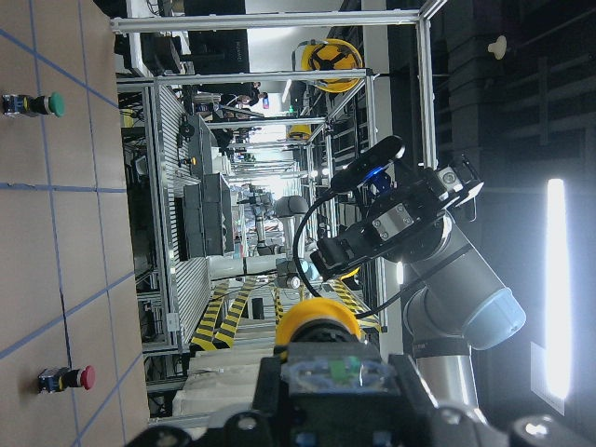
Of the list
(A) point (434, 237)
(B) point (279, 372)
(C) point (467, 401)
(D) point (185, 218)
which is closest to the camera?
(B) point (279, 372)

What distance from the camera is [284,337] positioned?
0.614ft

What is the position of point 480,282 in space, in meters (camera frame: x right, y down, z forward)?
(0.197, 0.063, 0.475)

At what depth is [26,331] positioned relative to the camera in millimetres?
680

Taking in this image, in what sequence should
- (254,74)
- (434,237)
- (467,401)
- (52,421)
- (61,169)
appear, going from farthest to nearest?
(254,74) > (61,169) > (52,421) > (467,401) > (434,237)

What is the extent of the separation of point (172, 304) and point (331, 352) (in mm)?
1804

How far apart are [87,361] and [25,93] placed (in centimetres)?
53.7

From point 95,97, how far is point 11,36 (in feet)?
1.22

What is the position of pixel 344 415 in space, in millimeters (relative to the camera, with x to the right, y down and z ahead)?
(13, 56, 126)

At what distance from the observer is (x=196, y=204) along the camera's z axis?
2.09 metres

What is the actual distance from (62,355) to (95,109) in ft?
1.95

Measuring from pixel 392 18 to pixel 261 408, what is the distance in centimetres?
144.2

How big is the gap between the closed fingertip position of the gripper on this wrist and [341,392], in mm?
34

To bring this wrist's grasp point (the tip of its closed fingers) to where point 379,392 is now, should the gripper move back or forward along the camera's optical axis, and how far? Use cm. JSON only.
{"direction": "back", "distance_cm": 3.2}

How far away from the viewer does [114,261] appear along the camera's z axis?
3.647 ft

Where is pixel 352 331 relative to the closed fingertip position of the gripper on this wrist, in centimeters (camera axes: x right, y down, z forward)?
(1.1, -1.0, 3.3)

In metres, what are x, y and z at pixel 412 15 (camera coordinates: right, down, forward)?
(0.348, -0.655, 1.346)

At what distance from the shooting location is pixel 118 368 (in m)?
1.08

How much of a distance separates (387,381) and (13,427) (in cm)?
70.6

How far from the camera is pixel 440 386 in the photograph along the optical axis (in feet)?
1.80

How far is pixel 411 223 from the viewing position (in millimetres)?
375

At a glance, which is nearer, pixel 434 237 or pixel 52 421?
pixel 434 237

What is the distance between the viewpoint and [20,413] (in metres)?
0.64

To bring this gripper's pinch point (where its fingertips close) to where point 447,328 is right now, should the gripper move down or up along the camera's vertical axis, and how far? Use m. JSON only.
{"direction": "down", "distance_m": 0.065}

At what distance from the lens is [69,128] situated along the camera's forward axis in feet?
2.94

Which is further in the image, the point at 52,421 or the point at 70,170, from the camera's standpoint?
the point at 70,170
